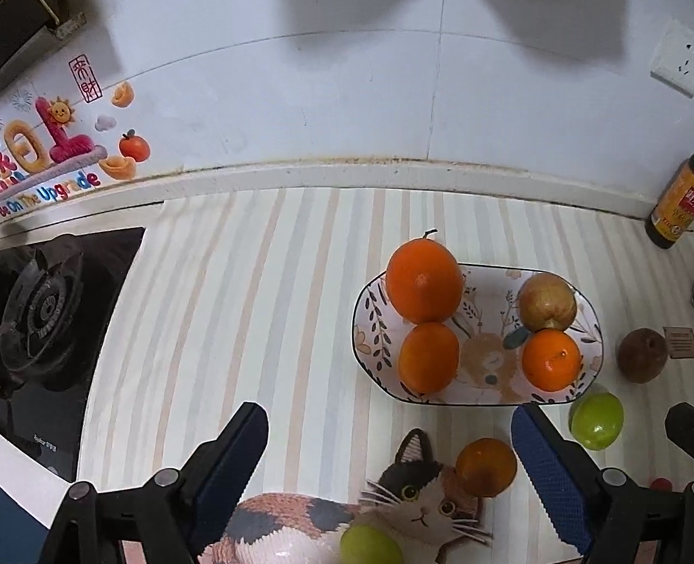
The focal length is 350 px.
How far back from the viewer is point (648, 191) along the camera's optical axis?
1.278ft

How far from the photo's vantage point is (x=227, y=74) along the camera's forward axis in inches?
13.90

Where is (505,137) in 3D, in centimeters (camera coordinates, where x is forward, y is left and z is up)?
(39.0, -20.1, 19.5)

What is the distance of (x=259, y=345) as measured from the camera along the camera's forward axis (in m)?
0.374

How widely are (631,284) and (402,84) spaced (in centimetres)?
40.7

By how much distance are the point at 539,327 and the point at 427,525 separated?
0.227 m

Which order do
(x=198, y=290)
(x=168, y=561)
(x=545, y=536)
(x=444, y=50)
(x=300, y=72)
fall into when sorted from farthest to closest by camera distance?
(x=198, y=290)
(x=300, y=72)
(x=444, y=50)
(x=545, y=536)
(x=168, y=561)

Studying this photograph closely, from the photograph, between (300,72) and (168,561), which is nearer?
(168,561)

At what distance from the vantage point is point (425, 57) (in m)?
0.318

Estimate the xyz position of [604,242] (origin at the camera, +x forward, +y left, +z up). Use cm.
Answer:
(40.4, -37.5, 6.7)

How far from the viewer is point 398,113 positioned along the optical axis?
0.391m

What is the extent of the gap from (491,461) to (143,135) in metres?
0.607

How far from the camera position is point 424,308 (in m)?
0.311

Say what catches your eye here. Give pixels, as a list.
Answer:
- gas hob (42, 321)

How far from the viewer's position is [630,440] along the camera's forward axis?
0.259 meters

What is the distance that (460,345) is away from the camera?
0.342 meters

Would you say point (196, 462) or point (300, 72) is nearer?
point (196, 462)

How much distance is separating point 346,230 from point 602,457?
417 millimetres
